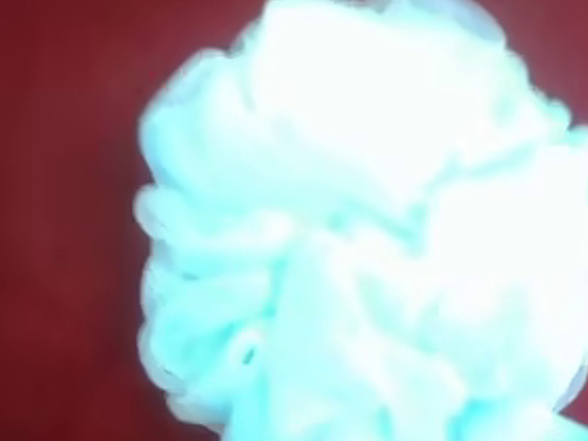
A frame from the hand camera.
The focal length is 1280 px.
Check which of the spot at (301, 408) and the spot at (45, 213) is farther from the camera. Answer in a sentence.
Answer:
The spot at (45, 213) is further.
